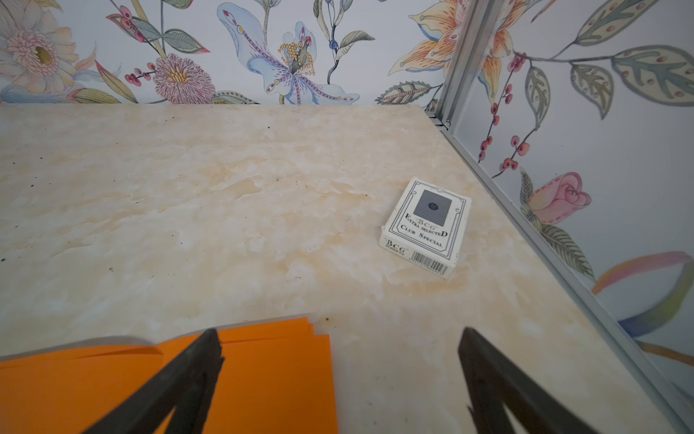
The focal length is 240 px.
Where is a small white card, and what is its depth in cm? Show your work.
Position in the image: (425, 225)
Opposite edges: (395, 208), (461, 240)
Size in the image = sqrt((461 - 395)**2 + (240 - 208)**2) = 73 px
Physical size ~ 6.6 cm
Depth = focal length * physical size / size in the image = 240 * 6.6 / 73 = 21.7 cm
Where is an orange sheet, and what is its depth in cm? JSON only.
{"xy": [63, 387], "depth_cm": 13.7}
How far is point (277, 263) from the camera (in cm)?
21.1
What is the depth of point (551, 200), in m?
0.31
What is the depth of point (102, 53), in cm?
35.8
